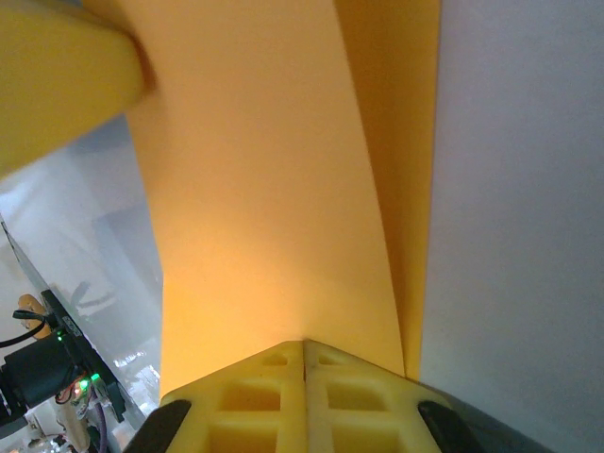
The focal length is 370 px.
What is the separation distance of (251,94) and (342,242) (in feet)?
0.111

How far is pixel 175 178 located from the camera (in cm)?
10.8

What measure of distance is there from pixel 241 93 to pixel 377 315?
0.170ft

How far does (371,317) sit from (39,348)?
0.443m

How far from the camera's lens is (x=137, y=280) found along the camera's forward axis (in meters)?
0.179

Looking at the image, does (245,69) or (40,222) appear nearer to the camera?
(245,69)

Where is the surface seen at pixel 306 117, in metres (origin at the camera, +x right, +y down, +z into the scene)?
(0.001, -0.019, 0.065)

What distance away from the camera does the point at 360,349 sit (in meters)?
0.078

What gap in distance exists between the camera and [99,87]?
0.083 m

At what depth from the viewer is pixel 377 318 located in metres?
0.071

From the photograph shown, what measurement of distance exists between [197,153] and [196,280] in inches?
1.87

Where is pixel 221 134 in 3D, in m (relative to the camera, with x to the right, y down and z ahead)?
(-0.018, -0.021, 0.085)

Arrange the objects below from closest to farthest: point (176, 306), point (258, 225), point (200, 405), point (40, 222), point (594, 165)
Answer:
point (594, 165)
point (200, 405)
point (258, 225)
point (176, 306)
point (40, 222)

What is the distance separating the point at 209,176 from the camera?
0.309 feet

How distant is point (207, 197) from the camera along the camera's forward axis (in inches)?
3.89

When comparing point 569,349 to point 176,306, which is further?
point 176,306

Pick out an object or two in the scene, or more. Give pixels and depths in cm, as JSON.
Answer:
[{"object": "paper", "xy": [264, 189], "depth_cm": 8.1}]

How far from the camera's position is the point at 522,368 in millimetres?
55
